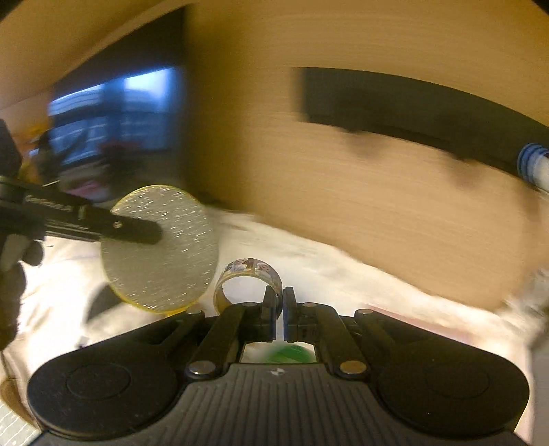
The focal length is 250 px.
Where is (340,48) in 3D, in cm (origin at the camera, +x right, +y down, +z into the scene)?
(8.6, -25.6, 27.4)

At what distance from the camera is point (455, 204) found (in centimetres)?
30.1

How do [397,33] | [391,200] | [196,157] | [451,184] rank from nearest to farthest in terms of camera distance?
1. [397,33]
2. [451,184]
3. [391,200]
4. [196,157]

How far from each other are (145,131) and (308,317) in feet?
1.362

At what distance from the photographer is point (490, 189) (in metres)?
0.262

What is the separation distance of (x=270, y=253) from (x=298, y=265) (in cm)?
5.4

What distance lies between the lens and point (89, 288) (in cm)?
38.4

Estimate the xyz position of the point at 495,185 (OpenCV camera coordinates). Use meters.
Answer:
(0.303, -0.070, 0.255)

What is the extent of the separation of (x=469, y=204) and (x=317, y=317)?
0.336 metres

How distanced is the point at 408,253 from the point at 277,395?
1.265 ft

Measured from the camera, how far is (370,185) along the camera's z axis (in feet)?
1.175

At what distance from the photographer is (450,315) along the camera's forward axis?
338 millimetres

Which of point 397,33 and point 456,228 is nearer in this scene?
point 397,33

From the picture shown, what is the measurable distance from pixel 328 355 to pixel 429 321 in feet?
1.159

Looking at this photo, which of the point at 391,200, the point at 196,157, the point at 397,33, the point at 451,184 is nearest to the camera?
the point at 397,33

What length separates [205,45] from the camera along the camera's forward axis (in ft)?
1.185

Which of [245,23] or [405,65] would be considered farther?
[245,23]

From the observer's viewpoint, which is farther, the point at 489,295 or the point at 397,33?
the point at 489,295

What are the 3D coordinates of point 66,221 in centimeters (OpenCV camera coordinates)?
(-11.7, -0.8, 10.5)

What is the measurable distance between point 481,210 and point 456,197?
4.6 centimetres

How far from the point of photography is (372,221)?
1.252ft

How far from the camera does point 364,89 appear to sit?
27.8 centimetres

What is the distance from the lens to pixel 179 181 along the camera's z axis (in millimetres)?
373
